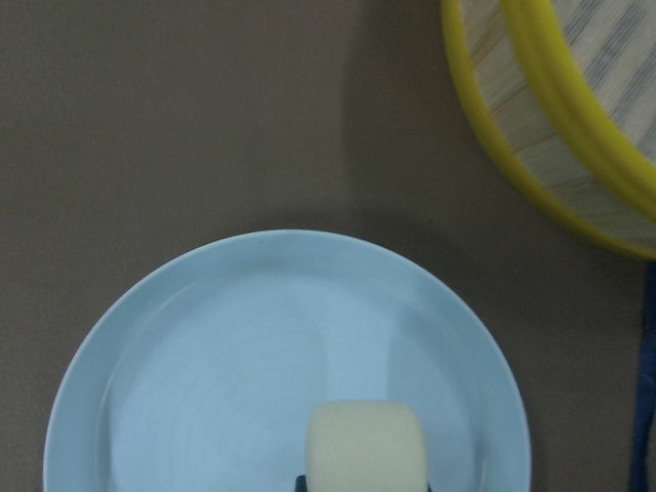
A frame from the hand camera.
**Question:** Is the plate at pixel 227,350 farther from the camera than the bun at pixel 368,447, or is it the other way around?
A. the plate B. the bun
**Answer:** A. the plate

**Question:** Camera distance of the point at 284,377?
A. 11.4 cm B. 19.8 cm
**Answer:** B. 19.8 cm

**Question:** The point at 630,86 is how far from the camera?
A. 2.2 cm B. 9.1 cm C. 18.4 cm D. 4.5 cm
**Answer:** C. 18.4 cm

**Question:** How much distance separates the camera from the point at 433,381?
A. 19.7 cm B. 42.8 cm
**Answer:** A. 19.7 cm

